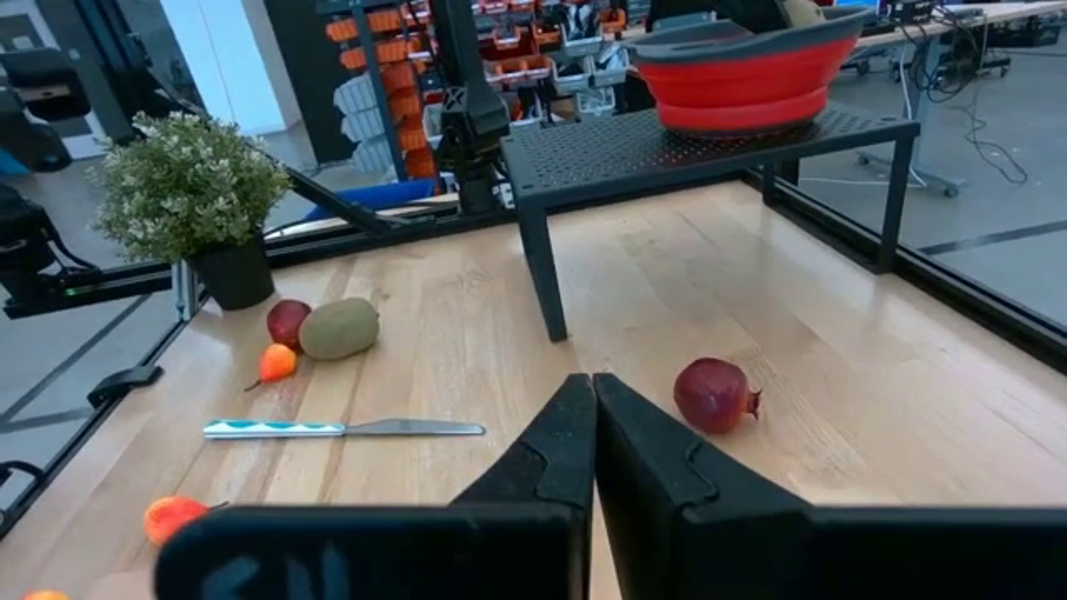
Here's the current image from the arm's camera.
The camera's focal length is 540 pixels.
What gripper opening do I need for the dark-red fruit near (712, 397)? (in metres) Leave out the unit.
0.046

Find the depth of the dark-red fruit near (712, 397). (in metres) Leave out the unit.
0.335

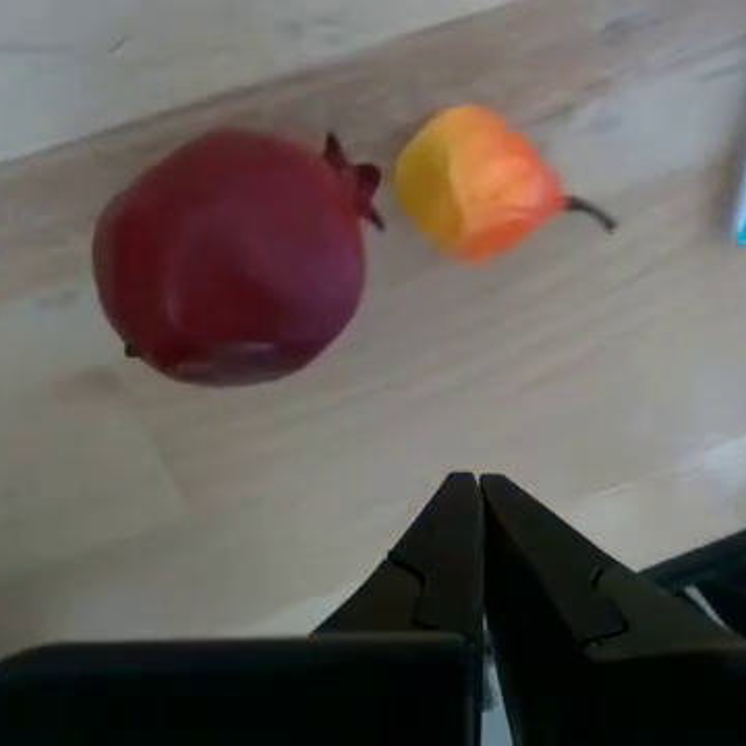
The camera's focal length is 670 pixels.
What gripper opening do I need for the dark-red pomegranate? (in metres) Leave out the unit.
0.045

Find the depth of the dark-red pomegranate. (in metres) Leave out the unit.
0.104

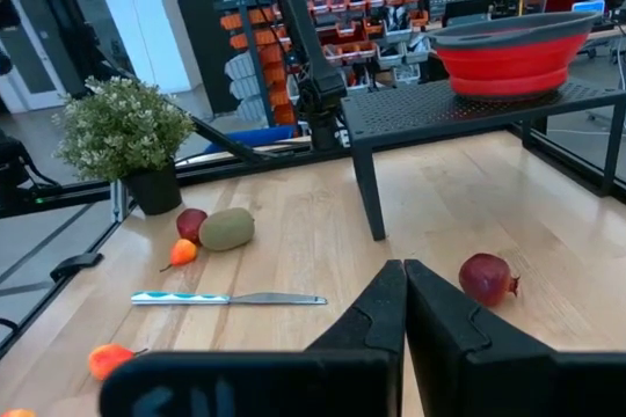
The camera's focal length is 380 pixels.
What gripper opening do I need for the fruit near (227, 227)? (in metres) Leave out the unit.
0.070

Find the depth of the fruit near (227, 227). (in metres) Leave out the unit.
0.487

